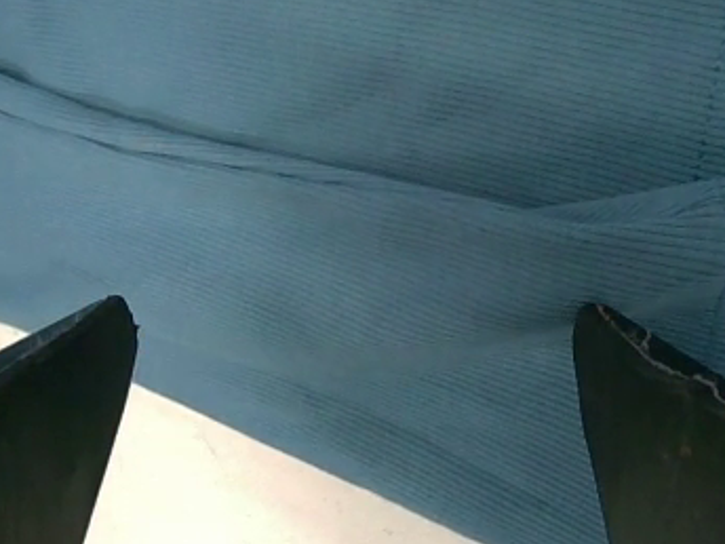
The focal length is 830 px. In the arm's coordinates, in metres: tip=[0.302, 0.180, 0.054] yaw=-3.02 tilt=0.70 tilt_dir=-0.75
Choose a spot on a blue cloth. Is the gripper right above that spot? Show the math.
Blue cloth: pixel (355, 41)
Going straight down, the gripper lands at: (425, 265)
Offset right in the picture ≈ -0.021 m
Offset up in the picture ≈ 0.044 m
Picture right, in the arm's axes = (cos(yaw), sin(yaw)) = (cos(-3.02), sin(-3.02)) = (-0.993, -0.121)
Picture up, in the arm's axes = (-sin(yaw), cos(yaw)) = (0.121, -0.993)
Move = offset right × picture right + offset up × picture up = -0.021 × (-0.993, -0.121) + 0.044 × (0.121, -0.993) = (0.026, -0.041) m
New position = tip + move = (0.302, 0.180) + (0.026, -0.041) = (0.328, 0.139) m
Distance to move = √(0.026² + (-0.041)²) = 0.049 m
Lined up (within 0.02 m)? 0.049 ≥ 0.02, so no
